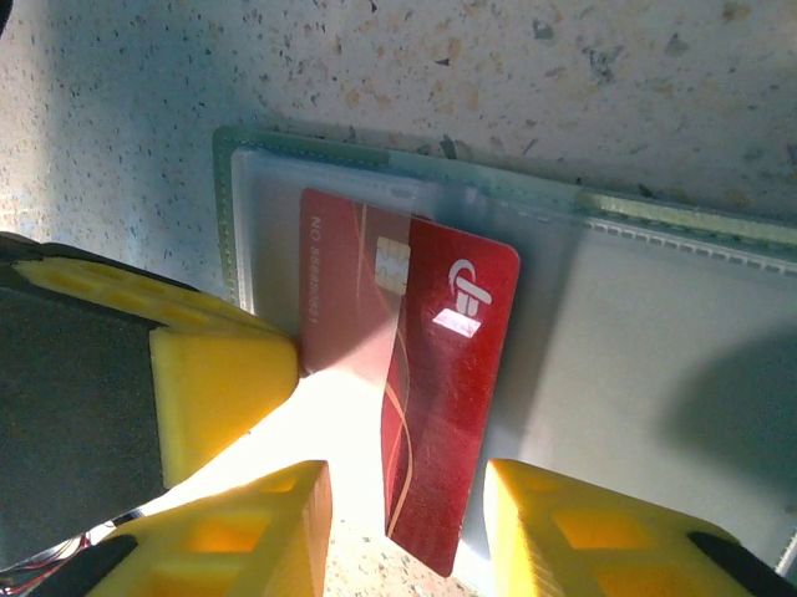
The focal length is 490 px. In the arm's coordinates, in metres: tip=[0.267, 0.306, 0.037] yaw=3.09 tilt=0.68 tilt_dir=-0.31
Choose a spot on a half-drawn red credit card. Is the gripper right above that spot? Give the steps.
Half-drawn red credit card: at (448, 373)
Spot straight below the gripper: (452, 446)
Gap right in the picture ~ -0.001 m
Gap up in the picture ~ 0.017 m
Picture right, in the arm's axes = (cos(yaw), sin(yaw)) = (cos(3.09), sin(3.09)) = (-0.999, 0.052)
Picture up, in the arm's axes = (-sin(yaw), cos(yaw)) = (-0.052, -0.999)
Move = gap right * picture right + gap up * picture up = -0.001 * (-0.999, 0.052) + 0.017 * (-0.052, -0.999) = (0.000, -0.017) m
New position = tip + move = (0.267, 0.306) + (0.000, -0.017) = (0.267, 0.289) m
Distance to move = sqrt(0.000**2 + (-0.017)**2) = 0.017 m
Lined up (within 0.02 m)? 0.017 < 0.02, so yes
